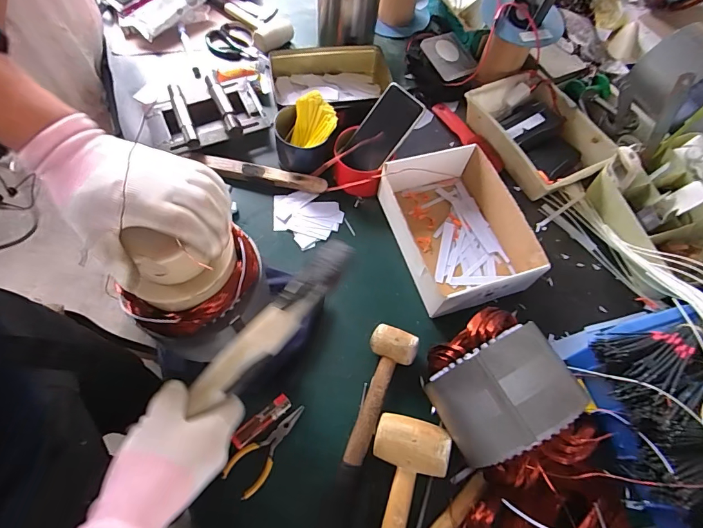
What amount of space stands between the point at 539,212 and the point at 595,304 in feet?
0.607

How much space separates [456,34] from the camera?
83.9 centimetres

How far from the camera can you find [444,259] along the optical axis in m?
0.654

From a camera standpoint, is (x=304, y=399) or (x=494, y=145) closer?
(x=304, y=399)

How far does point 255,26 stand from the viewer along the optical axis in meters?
0.864

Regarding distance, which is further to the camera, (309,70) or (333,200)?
(309,70)

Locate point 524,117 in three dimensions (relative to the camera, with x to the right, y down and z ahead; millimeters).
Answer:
(333, -282, 766)

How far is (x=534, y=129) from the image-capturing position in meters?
0.748

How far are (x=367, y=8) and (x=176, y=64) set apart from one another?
40.9 centimetres

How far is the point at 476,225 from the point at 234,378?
48.3cm

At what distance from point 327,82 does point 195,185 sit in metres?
0.543

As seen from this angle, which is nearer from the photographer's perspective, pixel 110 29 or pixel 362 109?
pixel 362 109

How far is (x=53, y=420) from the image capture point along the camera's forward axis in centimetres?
43.5

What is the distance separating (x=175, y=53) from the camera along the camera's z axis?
82.8cm

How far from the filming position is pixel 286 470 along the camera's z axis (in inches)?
19.93

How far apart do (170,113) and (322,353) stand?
51.9 centimetres

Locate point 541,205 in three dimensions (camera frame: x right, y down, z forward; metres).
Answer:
(0.347, -0.106, 0.725)

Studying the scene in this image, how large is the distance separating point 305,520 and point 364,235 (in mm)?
410

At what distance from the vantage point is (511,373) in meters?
0.419

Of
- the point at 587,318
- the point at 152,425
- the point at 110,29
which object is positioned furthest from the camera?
the point at 110,29

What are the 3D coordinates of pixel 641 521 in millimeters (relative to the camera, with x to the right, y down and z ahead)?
(369, 327, 506)

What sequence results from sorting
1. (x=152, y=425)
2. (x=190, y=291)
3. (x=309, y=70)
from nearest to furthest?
(x=152, y=425), (x=190, y=291), (x=309, y=70)

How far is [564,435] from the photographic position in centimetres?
40.7
